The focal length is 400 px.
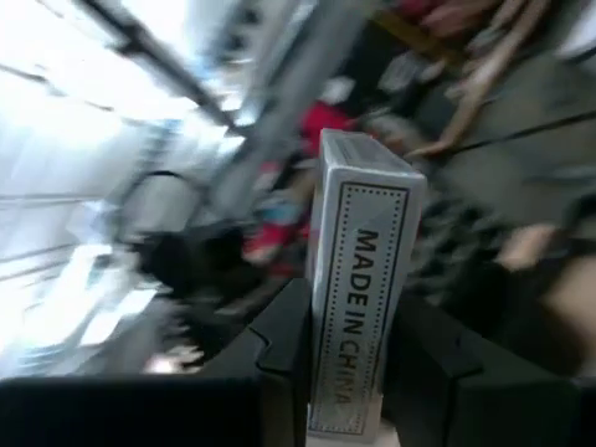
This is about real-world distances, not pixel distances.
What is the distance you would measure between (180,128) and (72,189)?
100.6cm

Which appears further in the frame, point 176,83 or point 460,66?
point 176,83

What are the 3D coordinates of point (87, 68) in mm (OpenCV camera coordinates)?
(-1361, -1000, 2597)

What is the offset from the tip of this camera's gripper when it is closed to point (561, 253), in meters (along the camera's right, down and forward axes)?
(0.393, 0.028, 0.494)

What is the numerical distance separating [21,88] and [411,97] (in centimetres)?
223.7

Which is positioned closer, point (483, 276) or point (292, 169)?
point (483, 276)

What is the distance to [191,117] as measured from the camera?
11.392 feet

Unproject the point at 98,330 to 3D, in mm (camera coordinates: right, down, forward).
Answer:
(-1773, 957, 3563)

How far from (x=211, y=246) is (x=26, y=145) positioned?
2.77m

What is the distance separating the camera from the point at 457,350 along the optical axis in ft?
0.21

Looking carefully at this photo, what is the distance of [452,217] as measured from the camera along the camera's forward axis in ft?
7.15

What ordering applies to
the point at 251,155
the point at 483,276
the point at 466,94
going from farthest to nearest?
the point at 251,155, the point at 466,94, the point at 483,276

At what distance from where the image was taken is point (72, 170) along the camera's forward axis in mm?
3004

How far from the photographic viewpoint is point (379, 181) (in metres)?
0.07

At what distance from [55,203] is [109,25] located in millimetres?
1545

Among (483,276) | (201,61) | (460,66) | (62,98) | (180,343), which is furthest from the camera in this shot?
(201,61)

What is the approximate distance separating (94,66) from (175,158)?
3.444ft

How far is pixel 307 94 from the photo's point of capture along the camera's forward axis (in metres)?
3.36

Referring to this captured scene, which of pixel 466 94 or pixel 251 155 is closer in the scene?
pixel 466 94

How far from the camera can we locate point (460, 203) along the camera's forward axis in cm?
217.2

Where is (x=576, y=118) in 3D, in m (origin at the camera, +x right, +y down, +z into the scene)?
(1.818, -0.684, 2.556)

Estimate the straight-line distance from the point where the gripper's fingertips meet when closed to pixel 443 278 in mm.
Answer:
2253

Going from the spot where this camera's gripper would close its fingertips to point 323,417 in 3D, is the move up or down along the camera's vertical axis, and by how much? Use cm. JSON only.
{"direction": "down", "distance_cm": 2.6}

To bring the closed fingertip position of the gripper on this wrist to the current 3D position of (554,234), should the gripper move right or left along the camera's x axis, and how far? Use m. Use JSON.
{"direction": "right", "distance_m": 0.409}

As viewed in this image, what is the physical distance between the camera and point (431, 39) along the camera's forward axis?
8.861 feet

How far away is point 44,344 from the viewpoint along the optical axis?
3373 millimetres

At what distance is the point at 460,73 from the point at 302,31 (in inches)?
60.29
